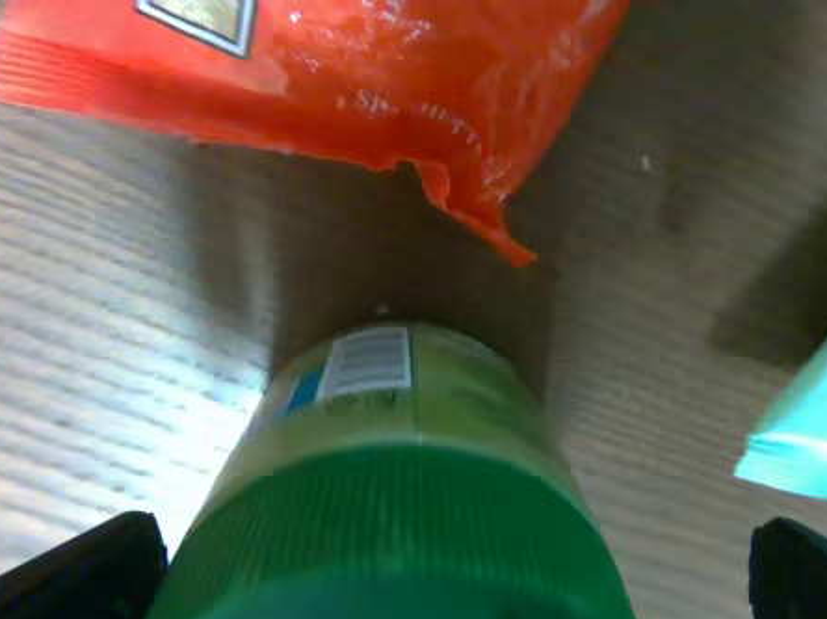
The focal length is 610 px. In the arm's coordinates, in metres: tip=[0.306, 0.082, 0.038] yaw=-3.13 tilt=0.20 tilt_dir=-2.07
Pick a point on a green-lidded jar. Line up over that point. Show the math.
Green-lidded jar: at (391, 549)
Where the gripper would land: (430, 416)
Error right in the picture ≈ -0.008 m
Error up in the picture ≈ 0.021 m (measured parallel to the ground, though from here the point appears below the landing spot)
Picture right, in the arm's axes = (cos(yaw), sin(yaw)) = (cos(-3.13), sin(-3.13)) = (-1.000, -0.012)
Picture up, in the arm's axes = (-sin(yaw), cos(yaw)) = (0.012, -1.000)
Move = error right × picture right + error up × picture up = -0.008 × (-1.000, -0.012) + 0.021 × (0.012, -1.000) = (0.008, -0.021) m
Goal = tip + move = (0.306, 0.082) + (0.008, -0.021) = (0.314, 0.061) m
Length of the move = √(0.008² + (-0.021)²) = 0.022 m
Lined up before the move (within 0.02 m)? 0.022 ≥ 0.02, so no
